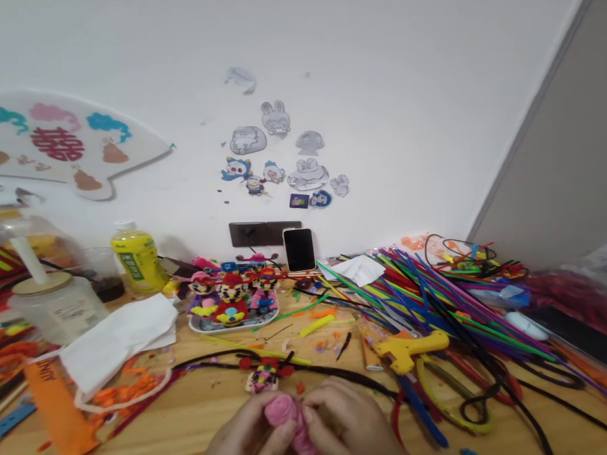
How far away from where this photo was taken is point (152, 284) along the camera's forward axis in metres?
0.478

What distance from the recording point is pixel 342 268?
512mm

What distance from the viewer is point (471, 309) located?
0.376m

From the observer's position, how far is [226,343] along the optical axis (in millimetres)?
349

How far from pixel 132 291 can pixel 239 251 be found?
0.243 metres

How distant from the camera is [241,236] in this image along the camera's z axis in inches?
21.30

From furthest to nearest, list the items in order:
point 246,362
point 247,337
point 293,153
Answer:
1. point 293,153
2. point 247,337
3. point 246,362

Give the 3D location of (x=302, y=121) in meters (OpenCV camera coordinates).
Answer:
(-0.001, -0.276, 0.436)

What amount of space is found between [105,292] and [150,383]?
0.278 meters

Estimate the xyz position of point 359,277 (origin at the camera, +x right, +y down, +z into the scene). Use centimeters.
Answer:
(12.7, 15.0, 48.2)

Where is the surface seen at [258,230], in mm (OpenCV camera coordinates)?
(-107, 10, 533)

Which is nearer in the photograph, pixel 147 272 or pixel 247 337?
pixel 247 337

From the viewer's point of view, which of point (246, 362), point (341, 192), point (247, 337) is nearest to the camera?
point (246, 362)

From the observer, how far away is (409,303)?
396 millimetres

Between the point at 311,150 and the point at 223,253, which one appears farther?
the point at 223,253

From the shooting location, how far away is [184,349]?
0.342 meters

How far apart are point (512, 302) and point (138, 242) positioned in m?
0.734

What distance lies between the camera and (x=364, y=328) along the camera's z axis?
0.338 meters

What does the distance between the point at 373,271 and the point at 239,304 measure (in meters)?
0.280

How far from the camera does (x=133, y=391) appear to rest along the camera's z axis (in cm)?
27.7

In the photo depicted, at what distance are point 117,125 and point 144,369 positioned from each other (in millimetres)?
512

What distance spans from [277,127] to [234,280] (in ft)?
1.260
